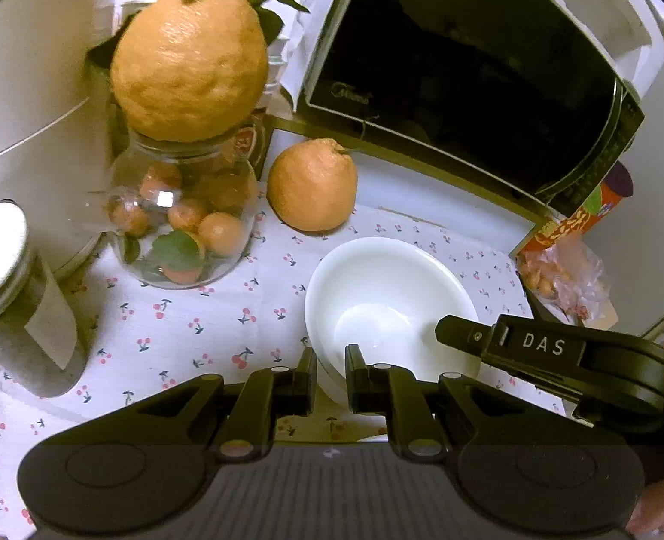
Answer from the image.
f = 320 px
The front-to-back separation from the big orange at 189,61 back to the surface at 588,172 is 21.9 centimeters.
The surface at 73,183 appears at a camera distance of 15.7 centimeters.
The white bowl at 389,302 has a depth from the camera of 21.4 centimeters.
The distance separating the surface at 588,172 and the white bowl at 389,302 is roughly 38.7 centimeters.
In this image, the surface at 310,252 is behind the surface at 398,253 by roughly 11.0 centimeters.
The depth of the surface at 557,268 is 57.4 centimeters.
